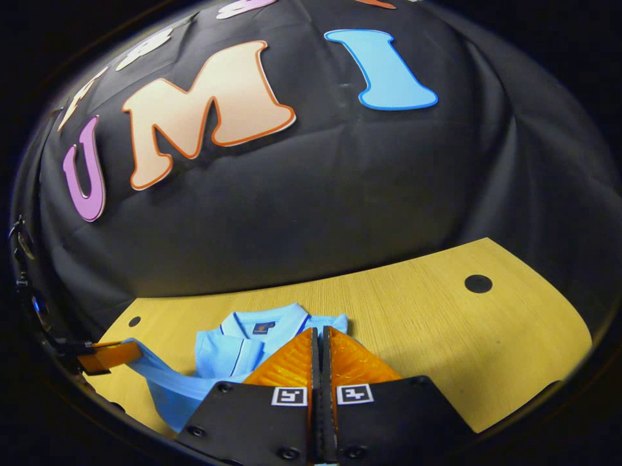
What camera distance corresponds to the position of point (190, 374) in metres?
0.226

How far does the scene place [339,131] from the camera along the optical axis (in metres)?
0.305

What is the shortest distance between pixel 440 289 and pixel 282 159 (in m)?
0.373

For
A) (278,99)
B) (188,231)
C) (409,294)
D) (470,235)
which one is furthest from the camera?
(470,235)

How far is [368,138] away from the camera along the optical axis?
0.310 meters

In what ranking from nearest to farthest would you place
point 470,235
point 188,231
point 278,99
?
point 278,99 → point 188,231 → point 470,235

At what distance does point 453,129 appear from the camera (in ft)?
0.980

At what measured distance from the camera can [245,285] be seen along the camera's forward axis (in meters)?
0.437

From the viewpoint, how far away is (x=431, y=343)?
0.212 meters

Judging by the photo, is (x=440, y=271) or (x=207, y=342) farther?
(x=440, y=271)

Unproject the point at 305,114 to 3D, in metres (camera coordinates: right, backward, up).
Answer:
(-0.011, -0.290, 0.221)

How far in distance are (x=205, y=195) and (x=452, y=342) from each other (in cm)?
47.6

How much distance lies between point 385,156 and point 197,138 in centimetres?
32.8

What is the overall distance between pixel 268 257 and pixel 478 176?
20.64 inches

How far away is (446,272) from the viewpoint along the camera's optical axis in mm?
339

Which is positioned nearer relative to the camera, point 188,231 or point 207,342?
point 207,342

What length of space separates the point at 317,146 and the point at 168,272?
0.463 metres

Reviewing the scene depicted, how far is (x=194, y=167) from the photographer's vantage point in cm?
30.6

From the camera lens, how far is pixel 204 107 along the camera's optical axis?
0.257 metres

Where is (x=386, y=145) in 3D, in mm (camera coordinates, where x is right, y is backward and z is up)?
(130, -316, 175)

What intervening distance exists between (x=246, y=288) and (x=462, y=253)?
0.502 m

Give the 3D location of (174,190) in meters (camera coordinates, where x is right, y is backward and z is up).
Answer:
(-0.256, -0.321, 0.091)

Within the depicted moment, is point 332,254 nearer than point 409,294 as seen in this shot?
No
